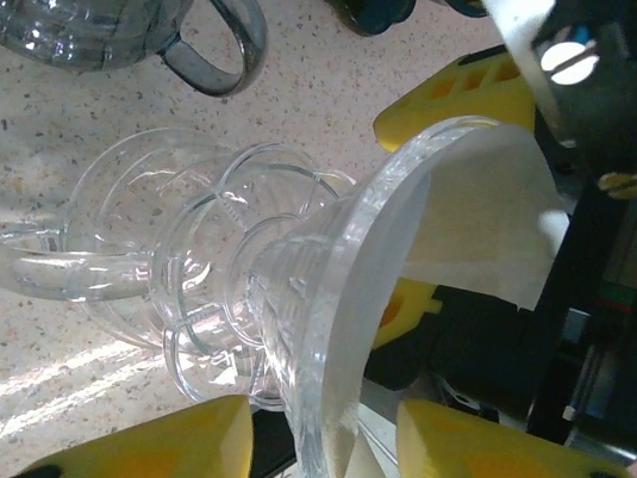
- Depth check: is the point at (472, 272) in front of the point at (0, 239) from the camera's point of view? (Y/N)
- Y
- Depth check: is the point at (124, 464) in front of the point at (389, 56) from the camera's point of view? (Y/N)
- Y
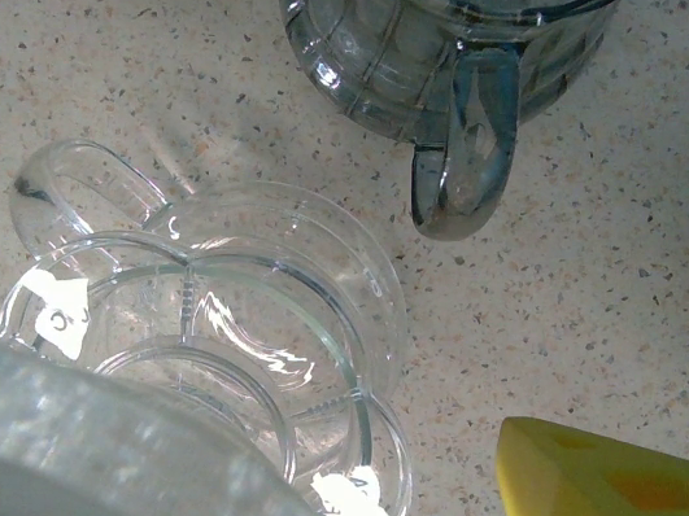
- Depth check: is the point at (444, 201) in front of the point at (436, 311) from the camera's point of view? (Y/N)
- Y
